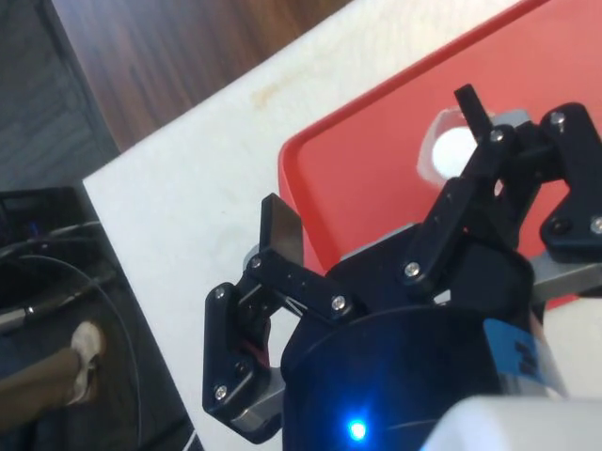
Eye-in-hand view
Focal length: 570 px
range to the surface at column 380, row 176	57.6 centimetres
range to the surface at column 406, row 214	57.1 centimetres
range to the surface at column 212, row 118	64.0 centimetres
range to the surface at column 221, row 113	63.5 centimetres
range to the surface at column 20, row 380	156.0 centimetres
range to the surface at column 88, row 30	71.7 centimetres
